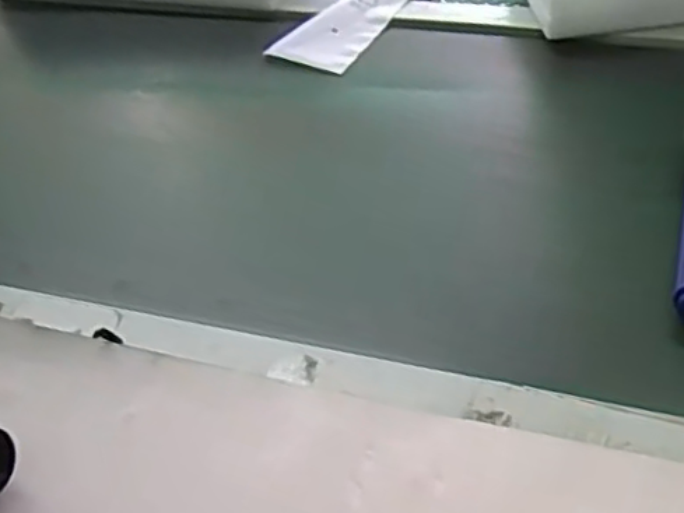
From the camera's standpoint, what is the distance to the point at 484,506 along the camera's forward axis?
40.5 cm

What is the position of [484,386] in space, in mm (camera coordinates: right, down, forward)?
(81, 73, 459)

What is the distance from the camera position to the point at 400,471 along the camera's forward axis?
42.6 centimetres

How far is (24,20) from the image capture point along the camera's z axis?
957 millimetres

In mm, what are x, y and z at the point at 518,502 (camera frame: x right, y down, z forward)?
(88, 122, 404)

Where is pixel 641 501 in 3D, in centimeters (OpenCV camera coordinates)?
(14.6, 11.9, 39.4)

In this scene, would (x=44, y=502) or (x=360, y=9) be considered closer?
(x=44, y=502)

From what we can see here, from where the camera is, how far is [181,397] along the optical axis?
484 mm

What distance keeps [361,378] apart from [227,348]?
85 mm

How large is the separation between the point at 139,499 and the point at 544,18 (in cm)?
52.7

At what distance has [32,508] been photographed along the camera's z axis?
1.456ft

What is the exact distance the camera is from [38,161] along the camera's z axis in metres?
1.022

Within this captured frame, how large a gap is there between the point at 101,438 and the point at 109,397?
2.9cm

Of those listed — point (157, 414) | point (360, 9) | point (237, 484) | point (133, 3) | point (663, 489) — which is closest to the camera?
point (663, 489)

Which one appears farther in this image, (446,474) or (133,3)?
(133,3)

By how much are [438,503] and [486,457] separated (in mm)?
36

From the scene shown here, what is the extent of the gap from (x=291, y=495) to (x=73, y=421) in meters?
0.143

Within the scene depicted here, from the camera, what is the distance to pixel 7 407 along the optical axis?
0.500 m

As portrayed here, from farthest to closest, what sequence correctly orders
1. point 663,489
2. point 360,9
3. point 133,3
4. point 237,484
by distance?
1. point 133,3
2. point 360,9
3. point 237,484
4. point 663,489

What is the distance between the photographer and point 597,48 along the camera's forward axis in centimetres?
72.3

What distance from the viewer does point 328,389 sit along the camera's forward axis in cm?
47.5

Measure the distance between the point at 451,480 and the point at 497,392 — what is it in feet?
0.205
